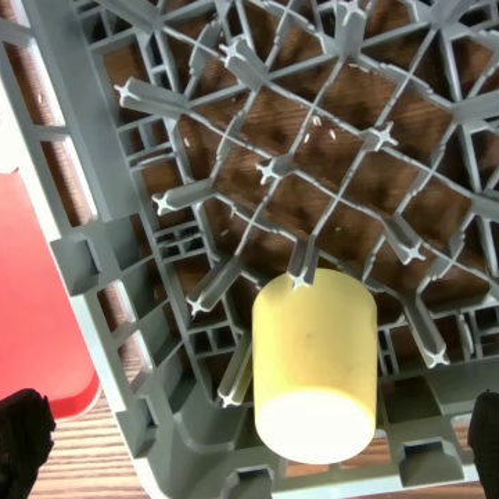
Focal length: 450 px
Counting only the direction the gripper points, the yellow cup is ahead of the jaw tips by 3.8 inches.
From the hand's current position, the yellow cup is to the right.
